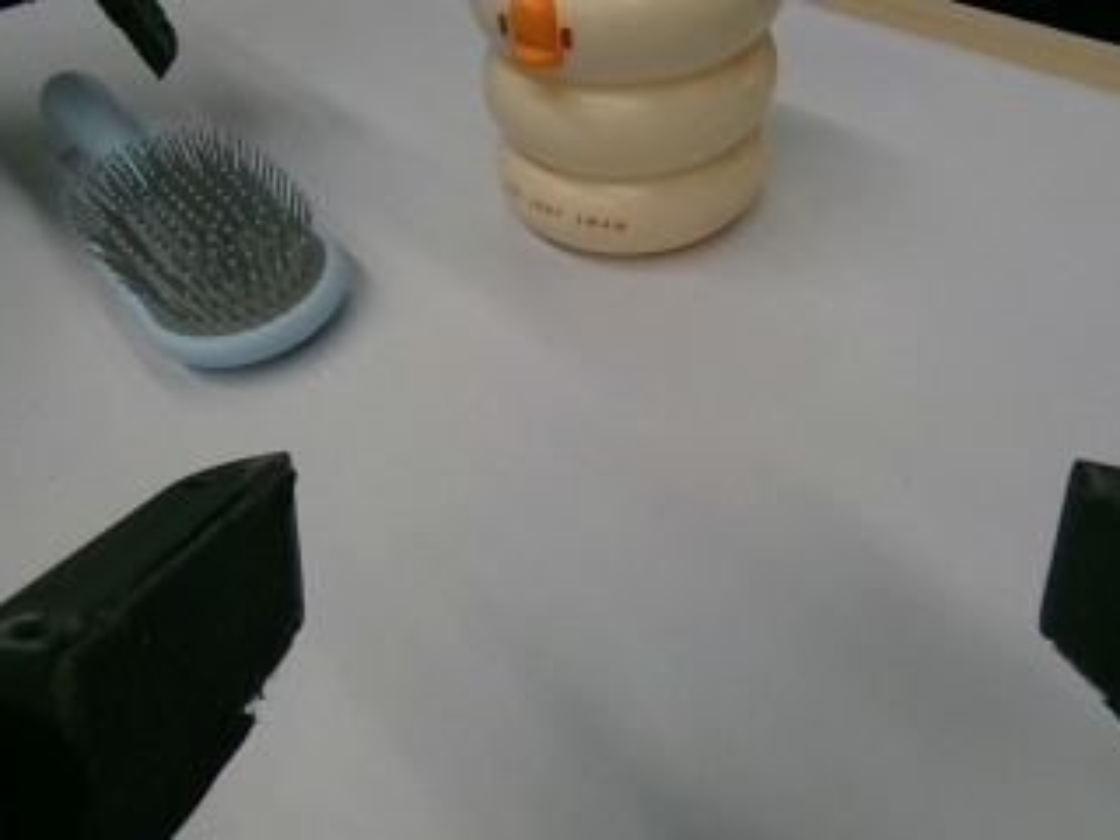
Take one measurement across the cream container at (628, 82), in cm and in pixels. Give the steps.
Physical size ≈ 8.5 cm
Edge pixels: (502, 127), (757, 127)
Size in pixels = 757 - 502 = 255 px
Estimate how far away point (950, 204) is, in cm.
29.3
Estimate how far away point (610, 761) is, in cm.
17.0
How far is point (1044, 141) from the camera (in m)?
0.317
